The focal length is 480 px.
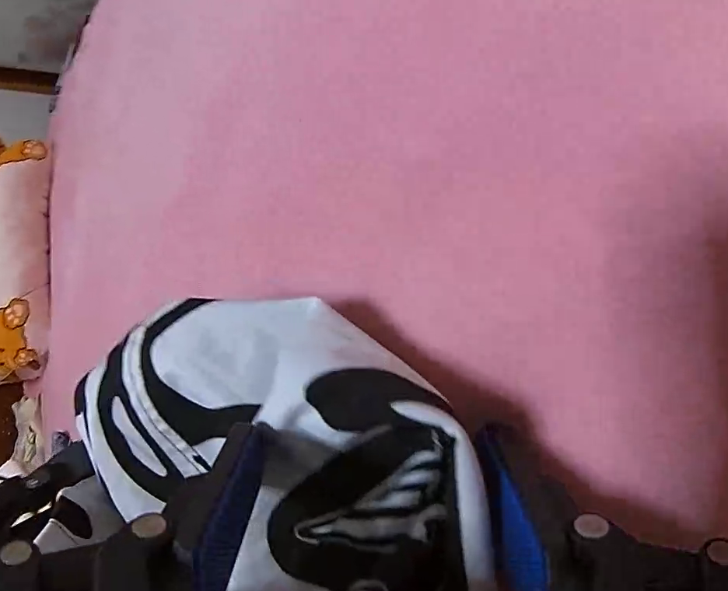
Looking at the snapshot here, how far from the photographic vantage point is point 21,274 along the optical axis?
95.0 cm

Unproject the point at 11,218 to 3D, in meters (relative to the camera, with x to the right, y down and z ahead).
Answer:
(-0.910, -0.205, 0.981)

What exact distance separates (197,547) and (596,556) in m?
0.072

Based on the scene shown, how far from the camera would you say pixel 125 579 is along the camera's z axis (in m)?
0.063

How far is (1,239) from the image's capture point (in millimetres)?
965

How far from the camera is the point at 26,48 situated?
1537 millimetres

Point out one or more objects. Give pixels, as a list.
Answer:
- pink sheet (523, 47)

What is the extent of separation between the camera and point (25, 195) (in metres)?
1.012

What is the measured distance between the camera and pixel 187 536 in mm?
77

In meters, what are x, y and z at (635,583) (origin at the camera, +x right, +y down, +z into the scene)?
(0.046, 0.049, 0.061)

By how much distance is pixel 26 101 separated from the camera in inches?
66.63

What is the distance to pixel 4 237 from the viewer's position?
966 mm

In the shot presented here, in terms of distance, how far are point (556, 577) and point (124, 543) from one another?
7.9 centimetres
